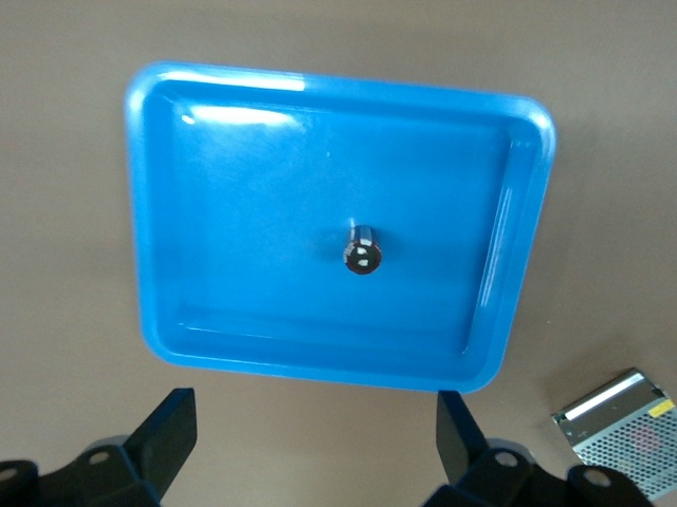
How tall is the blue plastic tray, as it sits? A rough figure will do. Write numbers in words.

Thirty-seven millimetres.

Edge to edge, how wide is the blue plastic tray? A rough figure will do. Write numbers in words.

Three hundred thirty-four millimetres.

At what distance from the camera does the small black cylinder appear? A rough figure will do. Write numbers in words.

Three hundred twenty-six millimetres.

